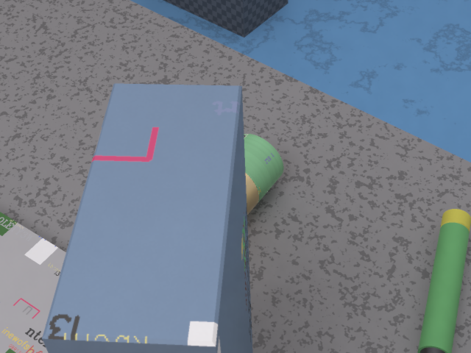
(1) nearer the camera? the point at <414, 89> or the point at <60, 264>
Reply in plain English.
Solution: The point at <60, 264>.
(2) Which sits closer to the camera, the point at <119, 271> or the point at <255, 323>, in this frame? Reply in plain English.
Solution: The point at <119, 271> is closer.
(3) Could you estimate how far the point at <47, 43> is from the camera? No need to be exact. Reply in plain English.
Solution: Depth: 21 inches.
